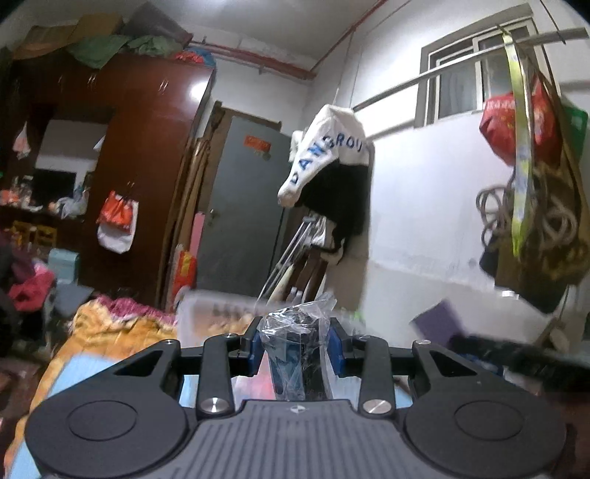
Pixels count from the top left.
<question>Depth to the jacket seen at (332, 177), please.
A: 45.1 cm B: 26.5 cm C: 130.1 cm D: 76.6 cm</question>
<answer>C: 130.1 cm</answer>
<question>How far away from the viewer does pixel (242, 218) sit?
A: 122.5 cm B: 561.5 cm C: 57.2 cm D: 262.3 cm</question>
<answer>D: 262.3 cm</answer>
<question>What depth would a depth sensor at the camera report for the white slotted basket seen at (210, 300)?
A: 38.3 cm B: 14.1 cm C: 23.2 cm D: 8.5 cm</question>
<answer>A: 38.3 cm</answer>
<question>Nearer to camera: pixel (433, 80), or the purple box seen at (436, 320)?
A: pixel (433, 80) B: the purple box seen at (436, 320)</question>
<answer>B: the purple box seen at (436, 320)</answer>
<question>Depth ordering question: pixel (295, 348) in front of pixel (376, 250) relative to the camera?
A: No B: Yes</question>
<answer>B: Yes</answer>
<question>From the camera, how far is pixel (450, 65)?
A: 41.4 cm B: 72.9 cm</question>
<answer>B: 72.9 cm</answer>
